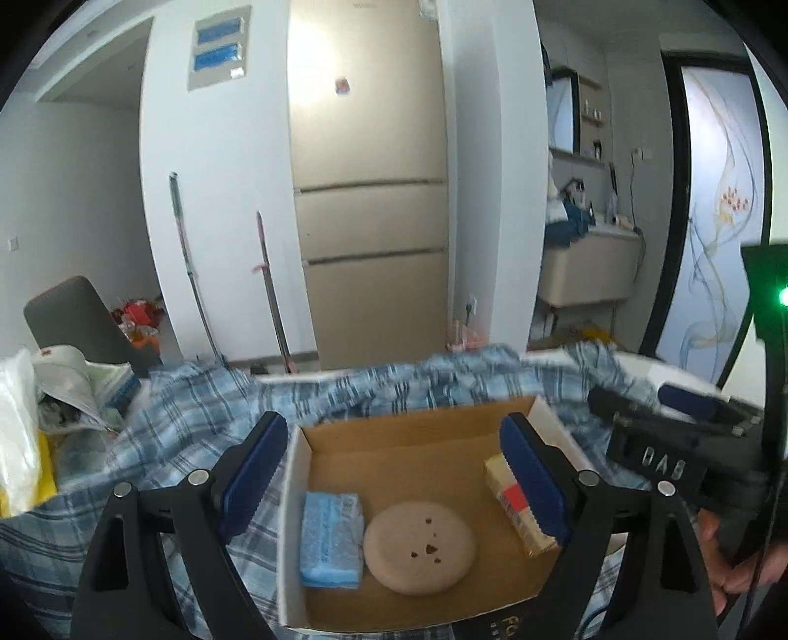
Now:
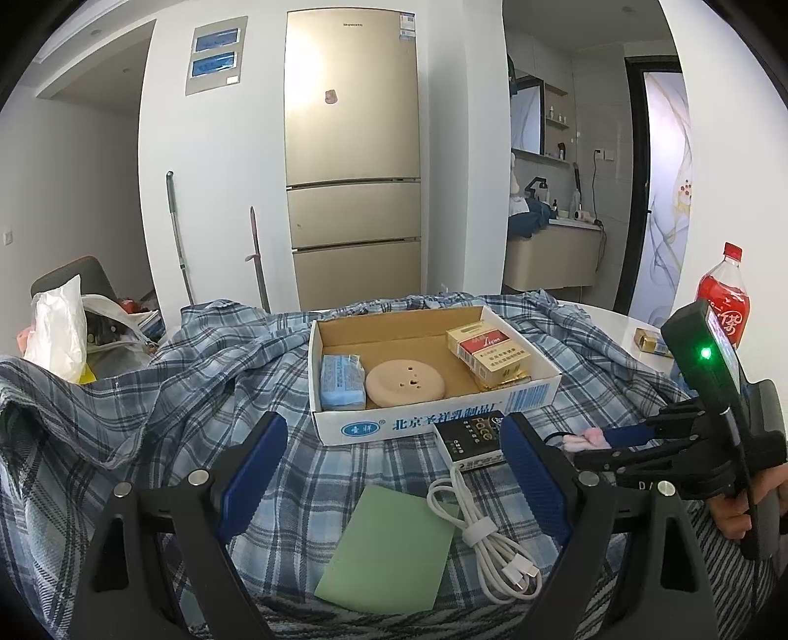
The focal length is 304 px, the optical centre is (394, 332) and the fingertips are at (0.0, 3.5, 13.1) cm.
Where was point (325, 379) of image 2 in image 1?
[306, 543]
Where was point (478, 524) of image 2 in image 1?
out of view
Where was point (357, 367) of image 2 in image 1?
[352, 521]
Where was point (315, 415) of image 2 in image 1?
[283, 629]
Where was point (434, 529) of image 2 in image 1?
out of view
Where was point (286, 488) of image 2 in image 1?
out of view
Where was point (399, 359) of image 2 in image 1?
[414, 500]
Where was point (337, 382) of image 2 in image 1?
[321, 554]
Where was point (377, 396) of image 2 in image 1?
[378, 572]
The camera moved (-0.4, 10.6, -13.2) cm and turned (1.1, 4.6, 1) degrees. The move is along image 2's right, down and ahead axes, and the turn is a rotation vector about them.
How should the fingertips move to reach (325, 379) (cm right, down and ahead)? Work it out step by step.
Same point in image 1: (306, 543)
Lens distortion: too large to triangulate
Depth ≈ 29.2 cm
Right of the camera ≈ -6.8 cm
Down from the camera ≈ 4.7 cm
Offset = (right, down, depth) − fingertips = (-6.8, 4.7, 29.2) − (0.0, 3.5, 13.1) = (-6.8, 1.2, 16.1) cm
If I closed now, would that point be between the fingertips? no
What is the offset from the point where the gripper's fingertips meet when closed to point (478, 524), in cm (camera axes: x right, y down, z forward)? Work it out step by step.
Same point in image 1: out of view, so can't triangulate
Depth ≈ 15.7 cm
Right of the camera ≈ 5.3 cm
Down from the camera ≈ 12.0 cm
Offset = (right, down, depth) − fingertips = (5.3, 12.0, 15.7) − (0.0, 3.5, 13.1) = (5.3, 8.5, 2.6) cm
If I closed now, would that point be between the fingertips? no
